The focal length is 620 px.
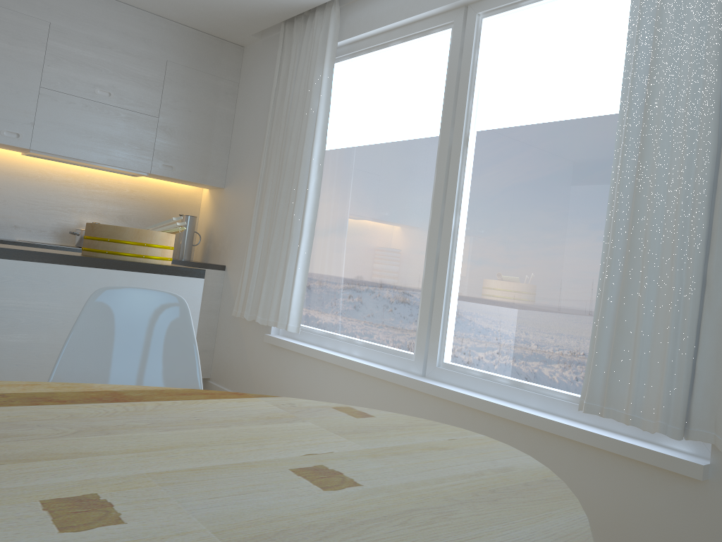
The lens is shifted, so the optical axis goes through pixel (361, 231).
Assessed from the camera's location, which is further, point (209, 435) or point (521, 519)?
point (209, 435)

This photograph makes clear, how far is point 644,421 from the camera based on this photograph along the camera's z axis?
2.07m

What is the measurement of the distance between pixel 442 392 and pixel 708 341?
1199 millimetres

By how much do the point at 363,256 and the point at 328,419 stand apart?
2450 mm

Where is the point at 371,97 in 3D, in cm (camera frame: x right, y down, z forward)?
(7, -82, 380)

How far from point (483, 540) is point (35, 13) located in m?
4.39

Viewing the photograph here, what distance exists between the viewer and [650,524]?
214cm

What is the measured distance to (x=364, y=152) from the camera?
3.78 m

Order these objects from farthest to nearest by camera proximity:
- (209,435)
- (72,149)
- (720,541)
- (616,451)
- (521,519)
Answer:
(72,149) > (616,451) > (720,541) > (209,435) > (521,519)

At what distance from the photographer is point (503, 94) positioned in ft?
9.88

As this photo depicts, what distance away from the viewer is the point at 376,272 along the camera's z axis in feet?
11.6

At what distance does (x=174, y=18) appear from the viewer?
459 cm

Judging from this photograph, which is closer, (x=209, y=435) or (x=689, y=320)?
(x=209, y=435)

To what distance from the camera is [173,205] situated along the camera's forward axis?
16.7 ft

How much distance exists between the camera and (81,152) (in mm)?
4257

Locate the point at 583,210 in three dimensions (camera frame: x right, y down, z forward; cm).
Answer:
(93, -9, 260)

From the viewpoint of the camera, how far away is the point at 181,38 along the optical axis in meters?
4.68

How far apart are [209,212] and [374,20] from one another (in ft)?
7.20

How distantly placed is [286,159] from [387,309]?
1.29 meters

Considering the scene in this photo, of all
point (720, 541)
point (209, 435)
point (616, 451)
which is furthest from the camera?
point (616, 451)

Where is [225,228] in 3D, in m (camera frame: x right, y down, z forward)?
(-1.05, -0.03, 4.84)

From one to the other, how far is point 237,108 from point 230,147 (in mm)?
313

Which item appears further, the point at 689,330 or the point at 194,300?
the point at 194,300
